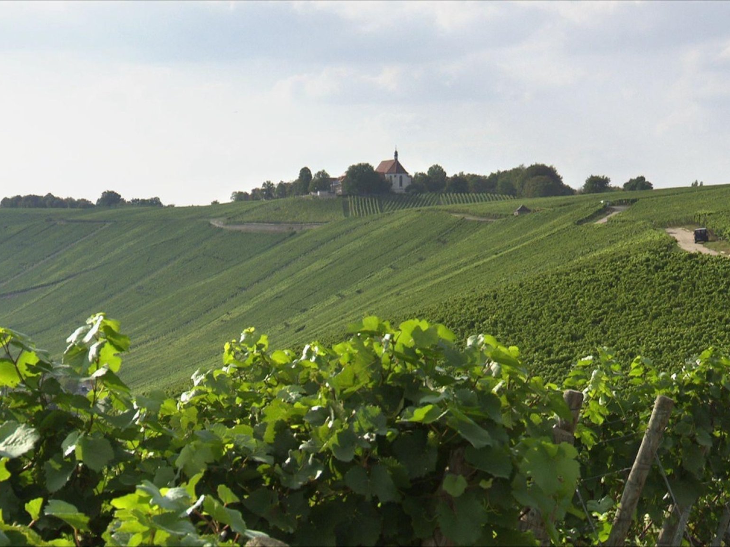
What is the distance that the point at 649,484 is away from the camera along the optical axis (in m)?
4.67

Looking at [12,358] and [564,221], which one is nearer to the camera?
[12,358]

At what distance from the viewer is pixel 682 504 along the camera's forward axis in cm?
461

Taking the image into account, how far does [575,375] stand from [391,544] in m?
2.68

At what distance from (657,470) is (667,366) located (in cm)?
2908

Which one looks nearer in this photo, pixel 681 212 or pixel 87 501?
pixel 87 501

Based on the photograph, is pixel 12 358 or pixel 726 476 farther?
pixel 726 476

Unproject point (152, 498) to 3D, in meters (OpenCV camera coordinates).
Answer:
(-0.39, 0.41, 1.67)

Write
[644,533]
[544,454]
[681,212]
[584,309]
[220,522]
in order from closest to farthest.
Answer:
1. [220,522]
2. [544,454]
3. [644,533]
4. [584,309]
5. [681,212]

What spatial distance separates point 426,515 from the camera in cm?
242

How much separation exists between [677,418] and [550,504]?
9.72ft

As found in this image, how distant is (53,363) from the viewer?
2.49 meters

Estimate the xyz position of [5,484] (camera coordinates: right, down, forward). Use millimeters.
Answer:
(-942, 552, 2371)

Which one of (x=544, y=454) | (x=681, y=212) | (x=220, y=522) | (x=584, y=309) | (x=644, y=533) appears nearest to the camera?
(x=220, y=522)

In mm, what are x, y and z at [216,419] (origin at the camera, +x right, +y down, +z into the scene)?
(-527, 520, 3220)

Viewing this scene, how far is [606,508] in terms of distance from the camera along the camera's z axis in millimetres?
4265

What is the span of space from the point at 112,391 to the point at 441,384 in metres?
0.93

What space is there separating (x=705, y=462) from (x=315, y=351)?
2.76 m

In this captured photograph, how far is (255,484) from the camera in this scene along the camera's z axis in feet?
8.57

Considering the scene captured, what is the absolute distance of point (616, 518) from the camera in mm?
3327

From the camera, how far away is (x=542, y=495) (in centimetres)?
238

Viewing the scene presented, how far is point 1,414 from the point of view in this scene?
2.51 meters

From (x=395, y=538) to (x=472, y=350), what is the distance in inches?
22.2
